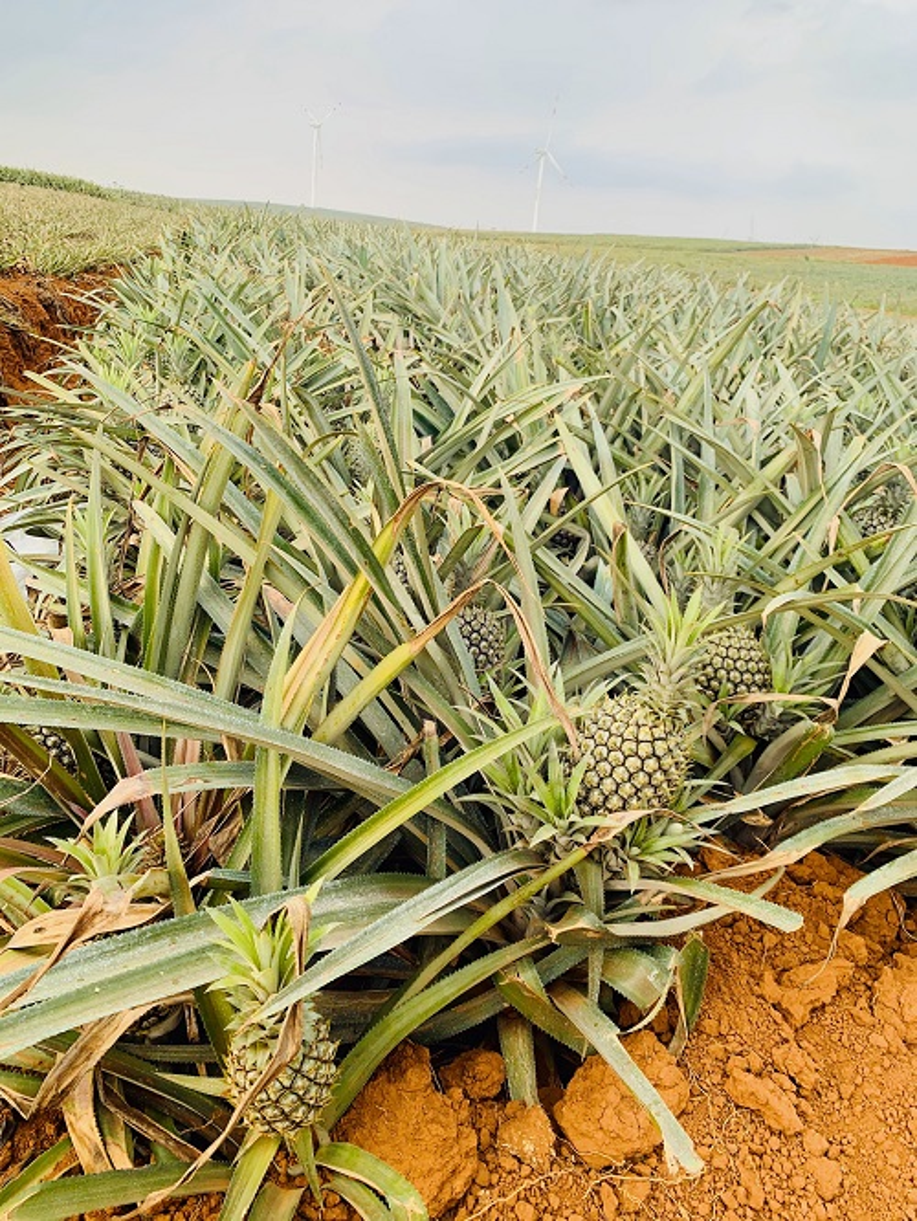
Prompt: Can you tell how far the dirt clod at x=615, y=1104 is from the camera? Give it in centimetres.
Response: It's 138.2 centimeters away.

Prompt: Can you tell how far the green leaf at x=114, y=1190 is from the camera? Give it in centimetres.
Response: It's 122.3 centimeters away.

Prompt: Can you tell how far the small pineapple fruit at x=263, y=1034 is from the camera? Give it in centimetres.
Response: It's 113.7 centimeters away.

Prompt: Can you tell how far the pineapple crown at x=259, y=957 is from the camera? Give it in centimetres.
Response: It's 112.5 centimeters away.

Prompt: Judging by the image, how wide do you think the small pineapple fruit at x=263, y=1034 is? Give it in centimetres.
Response: Somewhere near 9.5 centimeters.

